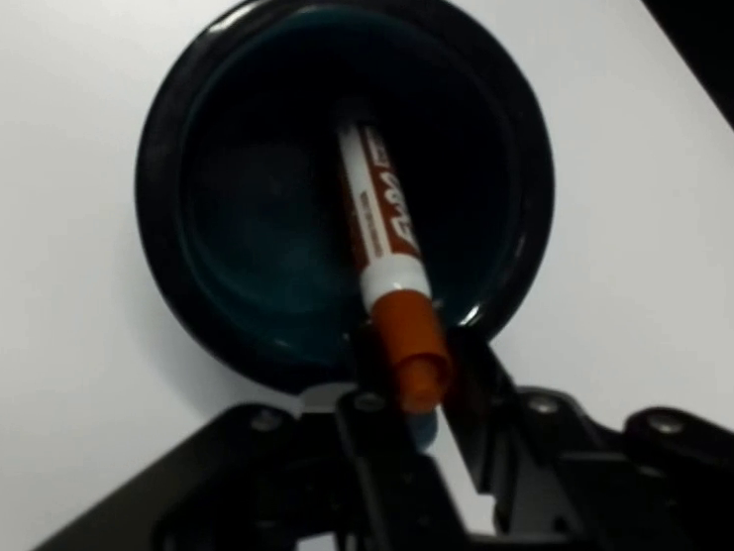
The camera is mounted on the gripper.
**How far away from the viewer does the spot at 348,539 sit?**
Around 112 millimetres

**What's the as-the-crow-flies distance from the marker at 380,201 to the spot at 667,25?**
Around 219 millimetres

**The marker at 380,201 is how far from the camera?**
Around 181 millimetres

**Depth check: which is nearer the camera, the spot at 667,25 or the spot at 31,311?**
The spot at 31,311

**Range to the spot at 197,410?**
Around 258 millimetres

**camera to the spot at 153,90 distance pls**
Around 245 millimetres

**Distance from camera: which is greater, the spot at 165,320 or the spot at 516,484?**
The spot at 165,320

